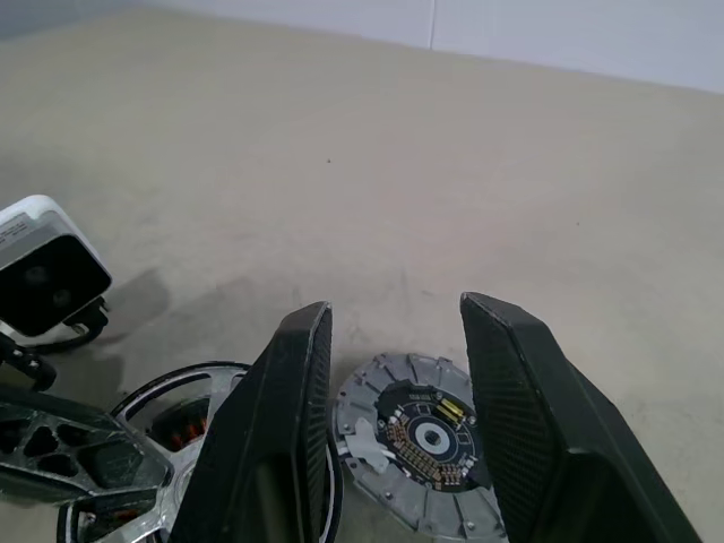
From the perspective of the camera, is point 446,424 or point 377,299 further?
point 377,299

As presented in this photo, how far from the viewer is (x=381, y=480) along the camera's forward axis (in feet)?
0.552

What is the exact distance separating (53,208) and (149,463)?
0.391ft

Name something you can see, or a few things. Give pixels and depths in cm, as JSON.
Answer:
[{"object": "lid", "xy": [423, 440], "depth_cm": 19.0}]

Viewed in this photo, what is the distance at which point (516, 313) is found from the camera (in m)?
0.080

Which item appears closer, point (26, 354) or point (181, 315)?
point (26, 354)

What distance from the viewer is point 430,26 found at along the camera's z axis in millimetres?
647

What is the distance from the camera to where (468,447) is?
19.1cm

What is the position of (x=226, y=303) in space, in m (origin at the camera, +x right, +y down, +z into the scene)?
(-0.078, 0.019, 0.268)

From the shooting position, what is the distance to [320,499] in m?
0.073

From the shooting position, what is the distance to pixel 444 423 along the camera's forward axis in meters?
0.198

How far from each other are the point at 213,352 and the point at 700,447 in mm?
241

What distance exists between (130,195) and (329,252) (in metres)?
0.171

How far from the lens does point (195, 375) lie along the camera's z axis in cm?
18.0

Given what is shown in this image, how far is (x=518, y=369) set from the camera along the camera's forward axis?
7.0cm

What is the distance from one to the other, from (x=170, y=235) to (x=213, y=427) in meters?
0.273

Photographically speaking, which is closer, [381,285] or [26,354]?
[26,354]

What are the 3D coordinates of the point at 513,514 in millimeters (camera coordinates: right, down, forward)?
(25, 39, 71)
